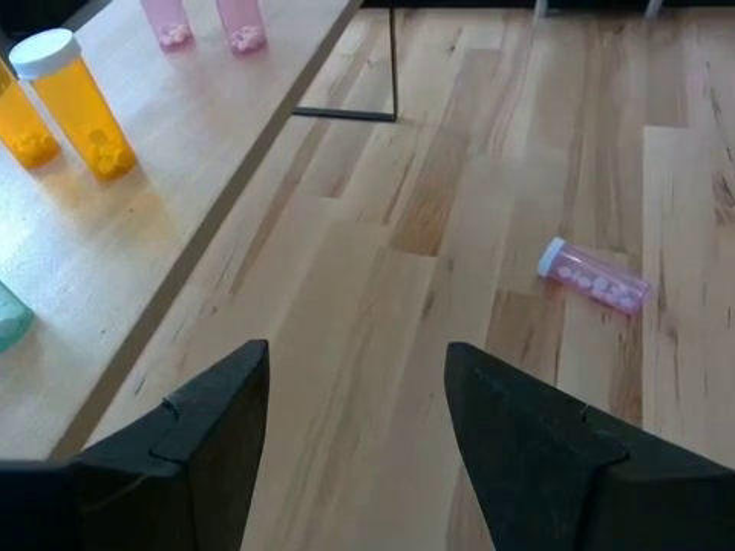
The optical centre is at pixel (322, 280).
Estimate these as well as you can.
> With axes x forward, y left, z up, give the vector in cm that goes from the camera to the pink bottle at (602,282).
(31.3, -17.8, -0.2)
